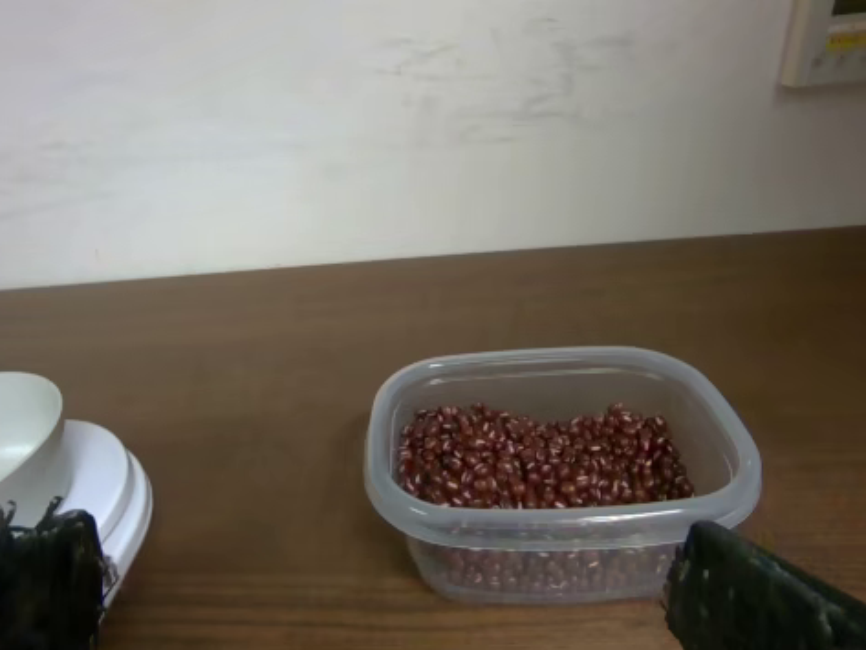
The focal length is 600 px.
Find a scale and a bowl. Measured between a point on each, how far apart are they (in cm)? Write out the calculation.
Scale: at (859, 39), depth ≈ 49.7 cm
Bowl: at (573, 555), depth ≈ 23.5 cm
Offset in the image plane ≈ 46.4 cm
Depth offset = 49.7 − 23.5 = 26.2 cm
Straight-line distance = √(offset in the image plane² + depth offset²) = √(46.4² + 26.2²) = 53.3 cm
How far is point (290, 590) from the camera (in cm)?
28.7
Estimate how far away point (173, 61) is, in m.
0.540
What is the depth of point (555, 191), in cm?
58.8
